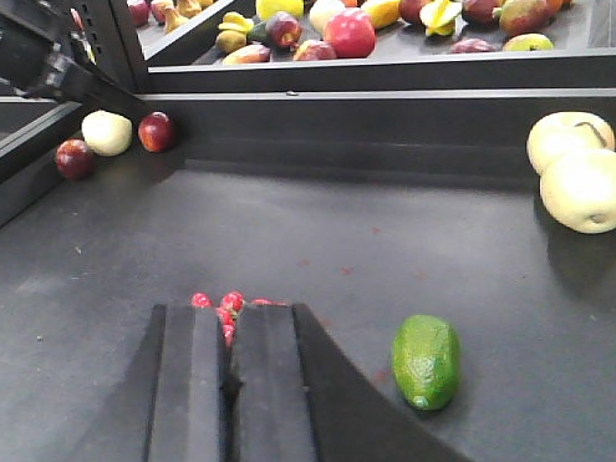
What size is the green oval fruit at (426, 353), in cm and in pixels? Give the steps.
Real span ≈ 7.4 cm
Edges: (426, 315), (426, 410)
Span in pixels = 410 - 315 = 95 px
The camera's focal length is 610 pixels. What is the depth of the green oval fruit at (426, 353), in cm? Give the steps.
Distance from the camera = focal length * real span / span in pixels = 610 * 7.4 / 95 = 47.5 cm
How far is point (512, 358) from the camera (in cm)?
49.8
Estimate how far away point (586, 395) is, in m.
0.454
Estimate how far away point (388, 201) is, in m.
0.737
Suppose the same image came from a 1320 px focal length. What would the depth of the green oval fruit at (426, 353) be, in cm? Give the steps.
Distance from the camera = focal length * real span / span in pixels = 1320 * 7.4 / 95 = 102.8 cm
